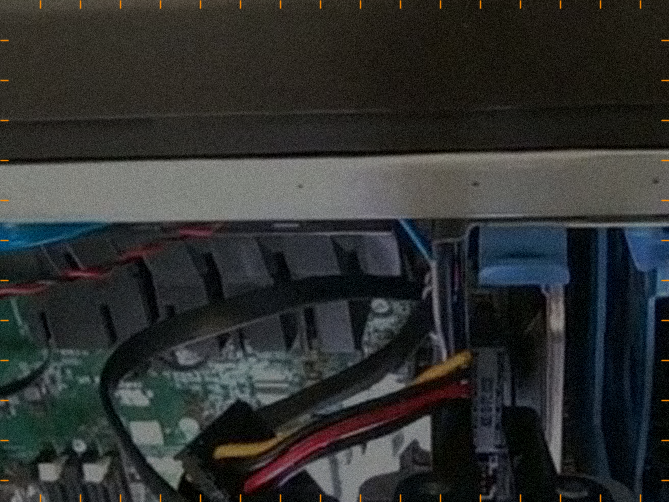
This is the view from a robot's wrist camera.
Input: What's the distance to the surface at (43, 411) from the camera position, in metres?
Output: It's about 0.371 metres away.
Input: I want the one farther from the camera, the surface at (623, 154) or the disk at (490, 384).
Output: The disk at (490, 384) is further.
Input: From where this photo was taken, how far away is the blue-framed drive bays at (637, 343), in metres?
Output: About 0.187 metres.
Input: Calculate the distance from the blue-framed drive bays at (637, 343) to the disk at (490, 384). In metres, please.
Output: The distance is about 0.055 metres.
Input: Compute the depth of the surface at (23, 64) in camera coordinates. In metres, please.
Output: Maybe 0.130 metres.
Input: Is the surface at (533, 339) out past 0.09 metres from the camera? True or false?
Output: true
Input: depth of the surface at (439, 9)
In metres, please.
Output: It's roughly 0.114 metres from the lens.
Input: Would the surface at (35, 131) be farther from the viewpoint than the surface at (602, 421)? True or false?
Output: false
